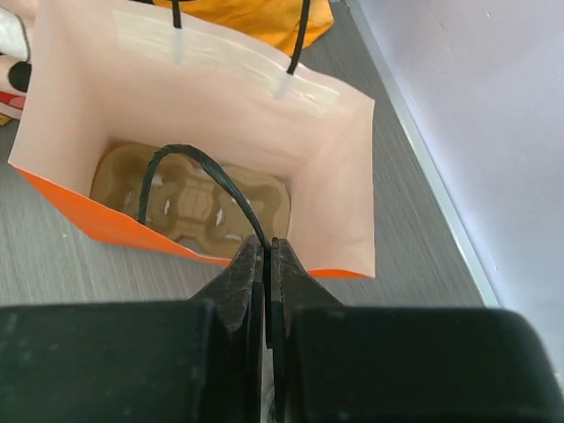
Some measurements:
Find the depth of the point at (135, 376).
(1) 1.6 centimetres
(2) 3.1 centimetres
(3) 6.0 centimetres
(2)

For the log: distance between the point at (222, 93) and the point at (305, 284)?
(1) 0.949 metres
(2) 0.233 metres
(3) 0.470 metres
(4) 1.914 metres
(2)

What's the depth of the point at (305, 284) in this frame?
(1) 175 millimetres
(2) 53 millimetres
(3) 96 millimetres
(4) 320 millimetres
(3)

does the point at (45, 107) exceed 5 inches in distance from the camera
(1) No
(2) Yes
(2)

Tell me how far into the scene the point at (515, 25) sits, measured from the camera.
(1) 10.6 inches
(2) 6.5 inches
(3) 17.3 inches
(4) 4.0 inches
(3)

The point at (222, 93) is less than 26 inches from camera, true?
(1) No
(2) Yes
(2)

